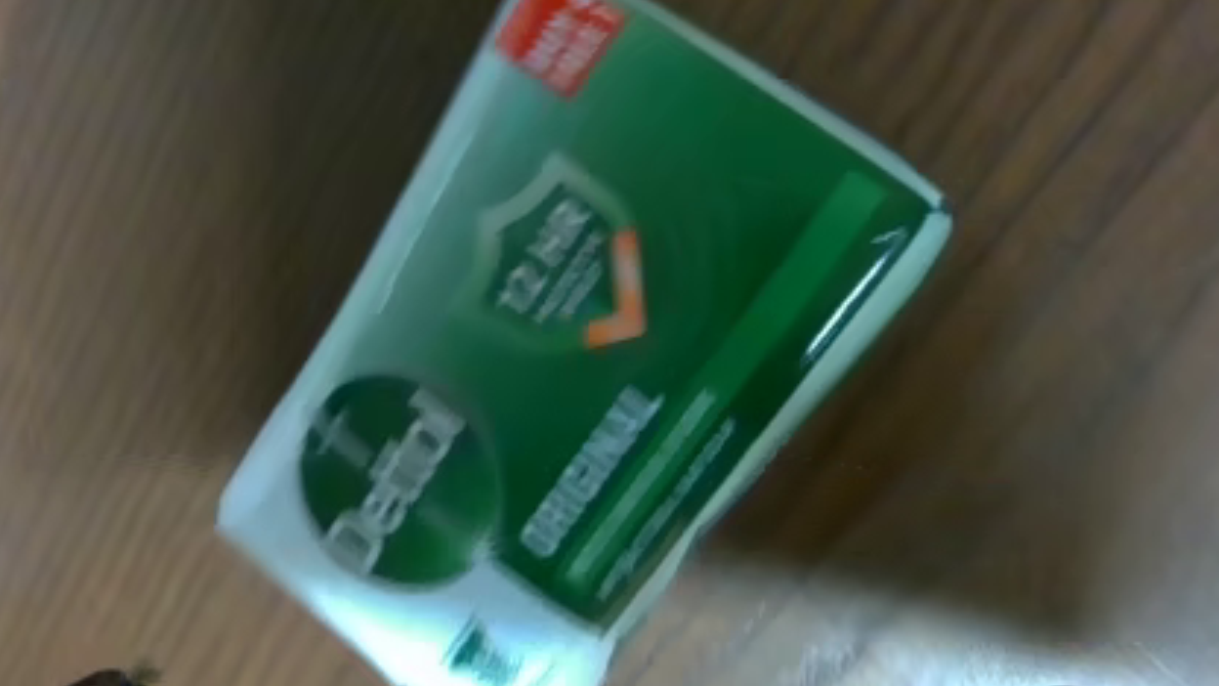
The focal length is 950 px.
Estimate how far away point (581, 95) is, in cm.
10.7
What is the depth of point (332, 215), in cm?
14.5
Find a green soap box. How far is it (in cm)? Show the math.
Pixel: (657, 247)
Endpoints: (366, 657), (760, 67)
Size in the image = sqrt((760 - 366)**2 + (657 - 67)**2) = 709 px
Actual size ~ 8.7 cm
Distance = focal length * actual size / size in the image = 950 * 8.7 / 709 = 11.7 cm
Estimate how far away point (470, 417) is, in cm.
11.5
